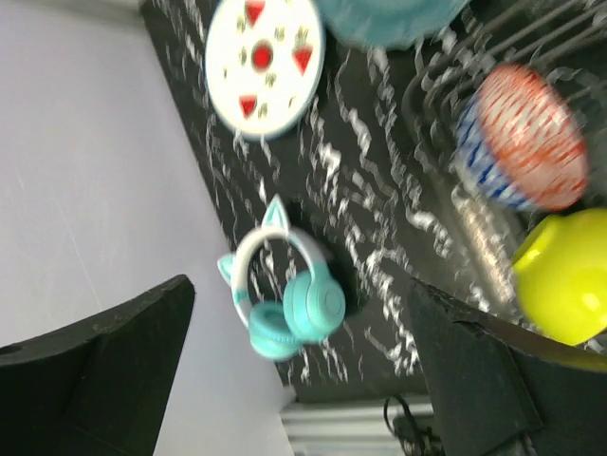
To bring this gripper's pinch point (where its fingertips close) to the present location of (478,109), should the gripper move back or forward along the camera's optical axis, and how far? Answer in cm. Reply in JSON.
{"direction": "forward", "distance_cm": 11.5}

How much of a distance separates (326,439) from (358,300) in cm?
24.8

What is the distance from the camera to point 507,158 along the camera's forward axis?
251 mm

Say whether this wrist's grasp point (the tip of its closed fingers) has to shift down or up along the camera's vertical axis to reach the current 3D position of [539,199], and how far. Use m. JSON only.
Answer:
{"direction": "up", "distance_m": 0.042}

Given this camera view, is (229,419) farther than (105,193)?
Yes

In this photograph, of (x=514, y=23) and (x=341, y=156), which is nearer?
(x=514, y=23)

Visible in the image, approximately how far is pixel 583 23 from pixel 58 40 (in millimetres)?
642

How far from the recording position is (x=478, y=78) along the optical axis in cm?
36.3

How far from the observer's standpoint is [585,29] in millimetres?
312

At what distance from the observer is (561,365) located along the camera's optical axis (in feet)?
0.198

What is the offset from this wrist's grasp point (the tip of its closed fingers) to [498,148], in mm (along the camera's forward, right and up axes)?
(102, 134, 76)

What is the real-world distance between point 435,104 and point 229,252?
39.0 cm

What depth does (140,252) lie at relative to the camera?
1.728ft

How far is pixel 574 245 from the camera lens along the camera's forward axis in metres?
0.251

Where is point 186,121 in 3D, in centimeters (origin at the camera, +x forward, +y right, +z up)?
(62.2, -20.0, 18.6)

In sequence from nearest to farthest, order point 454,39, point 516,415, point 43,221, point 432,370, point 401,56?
point 516,415 → point 432,370 → point 454,39 → point 401,56 → point 43,221

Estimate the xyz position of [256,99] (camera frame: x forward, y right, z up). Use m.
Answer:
(0.517, -0.068, 0.185)

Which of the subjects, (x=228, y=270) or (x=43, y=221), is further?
(x=228, y=270)

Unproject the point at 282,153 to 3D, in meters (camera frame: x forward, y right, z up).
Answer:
(0.519, -0.032, 0.109)

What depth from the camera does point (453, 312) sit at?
10.2 cm

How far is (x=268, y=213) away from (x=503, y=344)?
17.91 inches

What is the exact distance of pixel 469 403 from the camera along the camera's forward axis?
0.092 meters

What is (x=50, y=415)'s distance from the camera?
0.217 ft

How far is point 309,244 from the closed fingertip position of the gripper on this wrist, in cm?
34.2

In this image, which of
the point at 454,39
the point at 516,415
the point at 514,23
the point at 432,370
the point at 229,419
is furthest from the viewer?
the point at 229,419

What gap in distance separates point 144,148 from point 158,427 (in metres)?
0.546

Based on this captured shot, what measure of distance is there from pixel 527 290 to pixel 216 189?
18.57 inches
